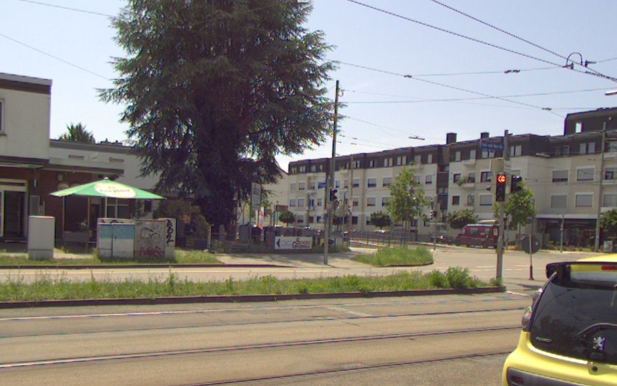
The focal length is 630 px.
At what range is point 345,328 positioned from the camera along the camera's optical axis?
908 cm

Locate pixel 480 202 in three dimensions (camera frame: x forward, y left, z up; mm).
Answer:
(78727, -20784, -1228)

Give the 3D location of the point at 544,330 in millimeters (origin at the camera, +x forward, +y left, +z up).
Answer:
(4789, -1753, -992)

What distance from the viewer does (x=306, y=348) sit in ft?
24.9

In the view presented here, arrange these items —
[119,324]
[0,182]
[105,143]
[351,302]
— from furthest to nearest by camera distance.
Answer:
1. [105,143]
2. [0,182]
3. [351,302]
4. [119,324]

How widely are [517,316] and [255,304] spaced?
22.7ft

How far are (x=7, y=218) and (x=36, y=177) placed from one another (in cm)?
432

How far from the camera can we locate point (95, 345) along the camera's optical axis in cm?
699

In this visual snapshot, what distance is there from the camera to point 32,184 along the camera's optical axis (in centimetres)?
2786

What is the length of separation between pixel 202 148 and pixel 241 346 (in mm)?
31797

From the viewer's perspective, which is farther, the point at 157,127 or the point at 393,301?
the point at 157,127

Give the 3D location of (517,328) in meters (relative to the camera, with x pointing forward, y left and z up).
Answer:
(4.91, -1.59, -1.01)

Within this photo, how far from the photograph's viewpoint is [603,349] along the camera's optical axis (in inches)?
172

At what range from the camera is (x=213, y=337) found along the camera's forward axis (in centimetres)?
784

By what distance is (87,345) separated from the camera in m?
6.92

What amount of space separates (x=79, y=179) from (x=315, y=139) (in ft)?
55.9

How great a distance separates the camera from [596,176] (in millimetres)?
64026

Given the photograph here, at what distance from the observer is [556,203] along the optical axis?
75.0 m

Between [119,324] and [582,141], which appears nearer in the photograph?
[119,324]

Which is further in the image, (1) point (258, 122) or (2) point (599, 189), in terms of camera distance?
(2) point (599, 189)

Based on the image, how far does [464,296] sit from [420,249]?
1929 centimetres

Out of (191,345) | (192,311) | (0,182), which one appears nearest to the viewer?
(191,345)

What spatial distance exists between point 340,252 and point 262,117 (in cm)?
1012
